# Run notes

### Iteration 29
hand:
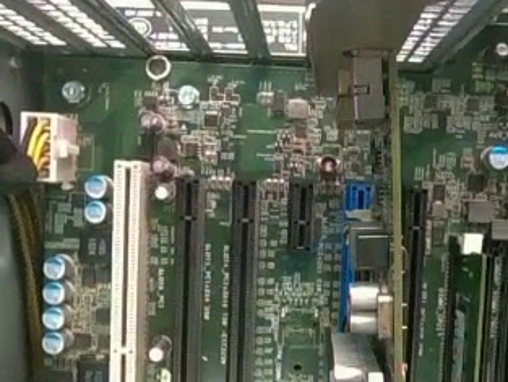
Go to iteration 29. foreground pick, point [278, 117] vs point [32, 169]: point [32, 169]

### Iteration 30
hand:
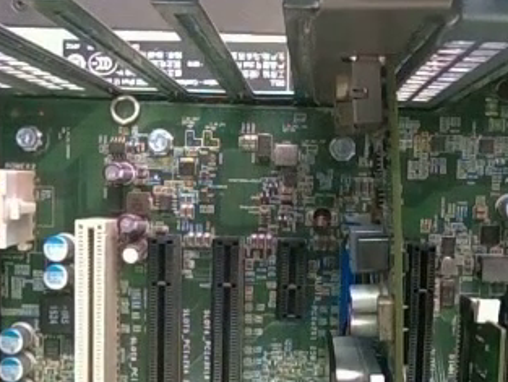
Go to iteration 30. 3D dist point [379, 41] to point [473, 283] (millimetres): 113
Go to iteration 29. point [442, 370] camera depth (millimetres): 231
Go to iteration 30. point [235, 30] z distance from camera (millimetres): 126
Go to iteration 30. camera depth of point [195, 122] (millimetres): 210
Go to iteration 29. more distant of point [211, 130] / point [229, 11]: point [211, 130]
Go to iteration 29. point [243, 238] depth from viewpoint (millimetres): 235
